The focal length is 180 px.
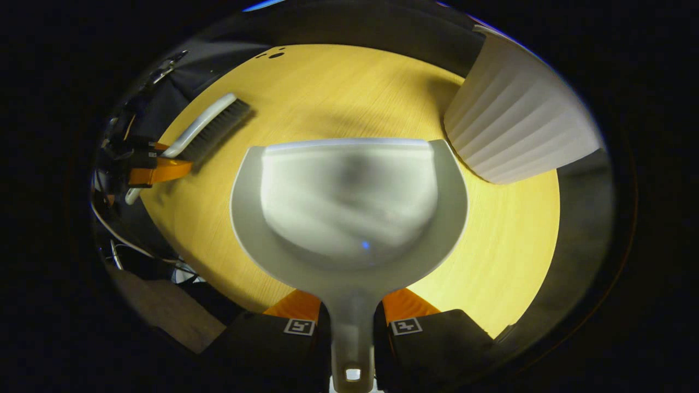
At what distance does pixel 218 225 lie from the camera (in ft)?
0.682

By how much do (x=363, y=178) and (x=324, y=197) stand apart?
1.70 inches

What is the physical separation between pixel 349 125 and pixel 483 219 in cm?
27.0

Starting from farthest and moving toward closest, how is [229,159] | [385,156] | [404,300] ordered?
[229,159], [385,156], [404,300]

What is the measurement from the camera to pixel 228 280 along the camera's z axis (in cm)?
18.9

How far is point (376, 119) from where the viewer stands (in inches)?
9.85

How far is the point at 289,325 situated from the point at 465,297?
0.882 ft

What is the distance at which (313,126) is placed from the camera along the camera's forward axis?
245mm

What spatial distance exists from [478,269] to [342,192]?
250mm

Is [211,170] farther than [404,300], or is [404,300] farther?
[211,170]

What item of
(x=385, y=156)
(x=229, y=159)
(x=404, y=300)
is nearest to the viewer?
(x=404, y=300)

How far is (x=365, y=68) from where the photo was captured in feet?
0.922

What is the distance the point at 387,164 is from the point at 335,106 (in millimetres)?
177

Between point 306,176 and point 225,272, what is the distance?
207 mm

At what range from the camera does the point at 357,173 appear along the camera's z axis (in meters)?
0.167

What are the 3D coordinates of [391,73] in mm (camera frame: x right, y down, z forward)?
(92, -320, 282)

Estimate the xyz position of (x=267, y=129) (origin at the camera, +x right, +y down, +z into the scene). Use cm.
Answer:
(-13.7, -13.4, 24.4)

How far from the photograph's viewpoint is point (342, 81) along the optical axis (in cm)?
27.0

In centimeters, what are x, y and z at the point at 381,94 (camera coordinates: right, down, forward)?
(5.7, -22.4, 26.5)

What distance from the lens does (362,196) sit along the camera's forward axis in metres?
0.165

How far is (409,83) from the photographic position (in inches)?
10.93

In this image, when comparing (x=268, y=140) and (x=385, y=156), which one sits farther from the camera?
(x=268, y=140)
